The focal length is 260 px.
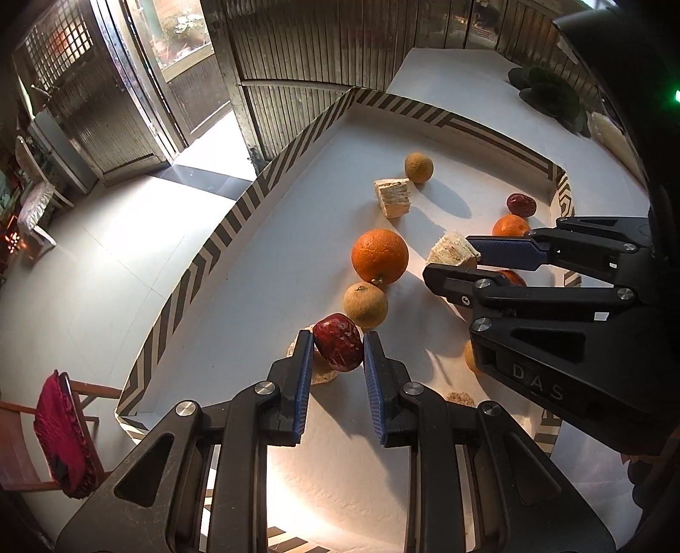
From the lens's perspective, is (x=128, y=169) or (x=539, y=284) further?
(x=128, y=169)

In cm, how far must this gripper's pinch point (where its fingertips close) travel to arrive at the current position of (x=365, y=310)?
2.4

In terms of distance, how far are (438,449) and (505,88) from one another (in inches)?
20.39

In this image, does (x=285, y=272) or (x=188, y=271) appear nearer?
(x=188, y=271)

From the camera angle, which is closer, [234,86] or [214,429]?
[214,429]

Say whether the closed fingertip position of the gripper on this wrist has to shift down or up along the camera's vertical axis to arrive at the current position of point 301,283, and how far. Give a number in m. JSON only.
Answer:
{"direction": "up", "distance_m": 0.031}

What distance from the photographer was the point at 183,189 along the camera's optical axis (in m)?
1.280

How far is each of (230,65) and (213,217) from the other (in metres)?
0.737

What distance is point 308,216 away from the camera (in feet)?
0.596

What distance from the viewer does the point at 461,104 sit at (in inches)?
9.99

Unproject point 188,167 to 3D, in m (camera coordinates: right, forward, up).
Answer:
(-0.942, 1.367, 0.699)

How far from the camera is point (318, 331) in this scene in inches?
4.66

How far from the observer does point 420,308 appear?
0.500ft

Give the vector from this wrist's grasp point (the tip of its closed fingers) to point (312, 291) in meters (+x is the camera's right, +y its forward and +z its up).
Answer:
(-0.015, 0.029, 0.027)

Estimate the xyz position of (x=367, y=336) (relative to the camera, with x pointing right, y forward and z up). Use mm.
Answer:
(14, 114, -26)

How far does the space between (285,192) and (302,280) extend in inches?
2.93

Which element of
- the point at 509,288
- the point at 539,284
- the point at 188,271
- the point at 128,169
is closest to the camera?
the point at 509,288

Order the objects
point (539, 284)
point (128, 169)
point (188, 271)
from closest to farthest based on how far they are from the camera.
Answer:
point (188, 271), point (539, 284), point (128, 169)

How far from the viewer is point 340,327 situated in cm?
11.8

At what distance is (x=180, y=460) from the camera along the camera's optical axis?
0.150 feet

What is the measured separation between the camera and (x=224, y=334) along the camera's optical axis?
0.149 m

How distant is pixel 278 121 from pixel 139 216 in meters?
1.047

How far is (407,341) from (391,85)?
362mm

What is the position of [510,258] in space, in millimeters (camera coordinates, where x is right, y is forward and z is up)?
(99, 125, 11)

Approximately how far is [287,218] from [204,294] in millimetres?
78

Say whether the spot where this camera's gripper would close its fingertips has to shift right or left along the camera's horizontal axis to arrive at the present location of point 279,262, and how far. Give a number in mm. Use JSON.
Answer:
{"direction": "left", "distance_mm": 37}

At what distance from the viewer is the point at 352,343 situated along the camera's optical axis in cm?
11.5
